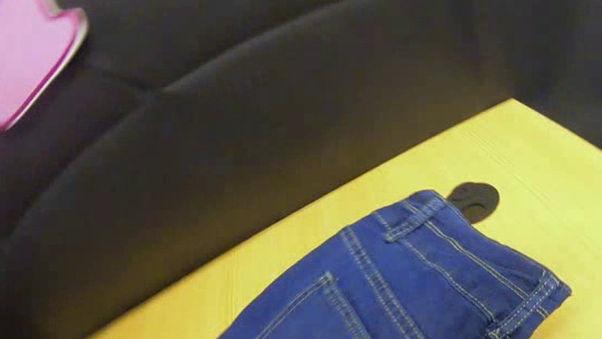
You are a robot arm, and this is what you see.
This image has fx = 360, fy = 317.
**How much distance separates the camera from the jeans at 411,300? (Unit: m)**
0.196 metres

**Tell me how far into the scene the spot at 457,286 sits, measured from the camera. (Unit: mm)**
186 millimetres

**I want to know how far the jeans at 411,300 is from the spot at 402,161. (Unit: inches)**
9.1 inches

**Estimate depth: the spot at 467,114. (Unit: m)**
0.384 metres

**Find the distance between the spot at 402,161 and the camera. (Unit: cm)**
39.6 centimetres

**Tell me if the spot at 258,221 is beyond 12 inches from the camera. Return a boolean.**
true

